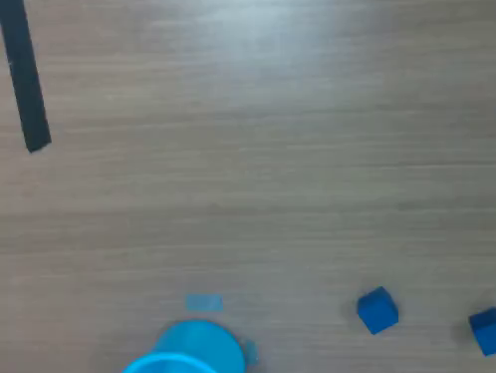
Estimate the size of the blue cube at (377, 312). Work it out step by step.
True span ≈ 3.1 cm
Endpoints: (368, 294), (386, 327)
Span in pixels = √((386 - 368)² + (327 - 294)²) = 38 px
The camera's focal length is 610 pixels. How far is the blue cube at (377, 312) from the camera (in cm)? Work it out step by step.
Distance = focal length × true span / span in pixels = 610 × 3.1 / 38 = 49.8 cm
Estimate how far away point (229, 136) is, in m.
0.49
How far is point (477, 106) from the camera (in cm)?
46.7
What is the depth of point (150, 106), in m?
0.49
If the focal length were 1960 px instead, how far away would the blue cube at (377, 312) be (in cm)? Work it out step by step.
Distance = focal length × true span / span in pixels = 1960 × 3.1 / 38 = 159.9 cm
